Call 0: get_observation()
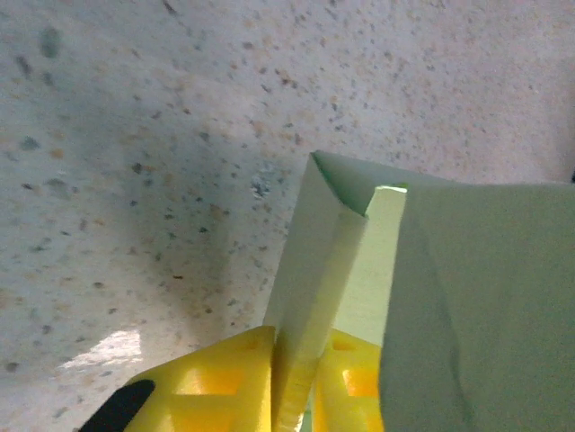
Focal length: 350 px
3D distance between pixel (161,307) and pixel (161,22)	0.073 meters
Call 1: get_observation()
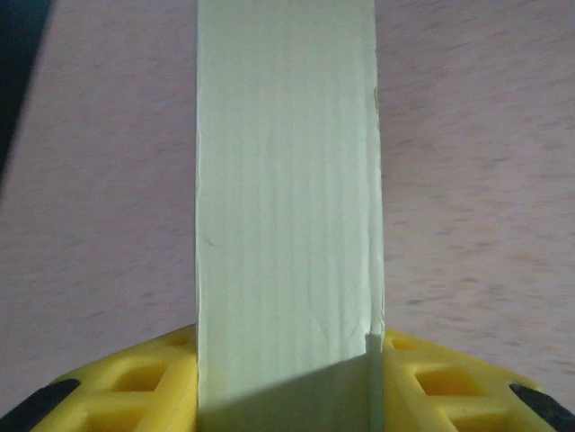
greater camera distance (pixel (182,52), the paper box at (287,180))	pixel (182,52)
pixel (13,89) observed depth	0.379 meters
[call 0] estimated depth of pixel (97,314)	0.087 meters
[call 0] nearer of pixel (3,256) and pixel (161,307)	pixel (3,256)
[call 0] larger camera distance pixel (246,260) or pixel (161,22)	pixel (246,260)
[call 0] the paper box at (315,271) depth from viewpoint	0.070 meters
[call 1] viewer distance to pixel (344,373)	0.069 meters
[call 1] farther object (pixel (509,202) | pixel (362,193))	pixel (509,202)
